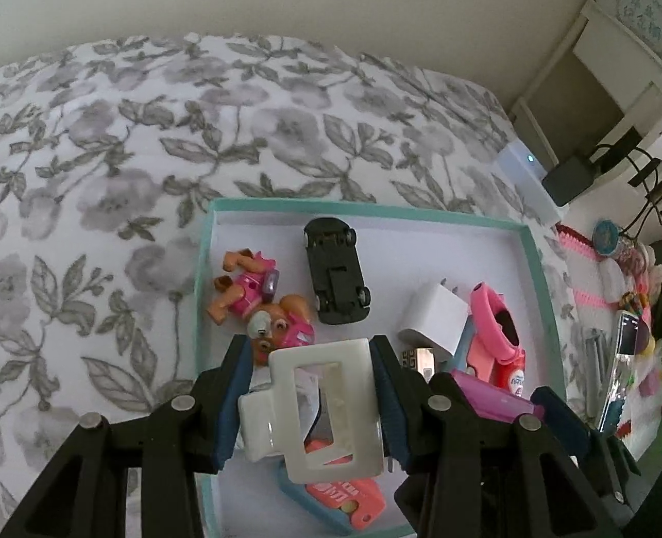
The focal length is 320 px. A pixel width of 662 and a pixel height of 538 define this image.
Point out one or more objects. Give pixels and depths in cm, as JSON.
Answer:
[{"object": "grey floral bedspread", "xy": [102, 156], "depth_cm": 22.0}]

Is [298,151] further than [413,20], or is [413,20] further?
[413,20]

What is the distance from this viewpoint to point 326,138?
28.6 centimetres

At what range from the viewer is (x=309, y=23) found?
0.367 metres

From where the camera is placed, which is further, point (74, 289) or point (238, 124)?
point (238, 124)

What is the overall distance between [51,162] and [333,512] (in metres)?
0.377

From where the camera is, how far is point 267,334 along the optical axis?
0.170 meters

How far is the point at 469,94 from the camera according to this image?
1.351ft

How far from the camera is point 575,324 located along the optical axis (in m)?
0.292

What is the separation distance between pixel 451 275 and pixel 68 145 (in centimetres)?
38.7

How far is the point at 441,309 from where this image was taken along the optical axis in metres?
0.213

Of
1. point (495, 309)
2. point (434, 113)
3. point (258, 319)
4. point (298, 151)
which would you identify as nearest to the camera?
point (258, 319)

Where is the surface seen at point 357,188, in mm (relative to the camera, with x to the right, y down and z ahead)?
(24, -71, 274)

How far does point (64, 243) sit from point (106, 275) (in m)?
0.056

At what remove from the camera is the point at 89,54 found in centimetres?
26.9

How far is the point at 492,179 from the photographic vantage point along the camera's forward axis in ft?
1.102

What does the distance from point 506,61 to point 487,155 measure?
267 mm

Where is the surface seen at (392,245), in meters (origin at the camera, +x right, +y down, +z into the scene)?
(0.051, -0.019, 0.255)
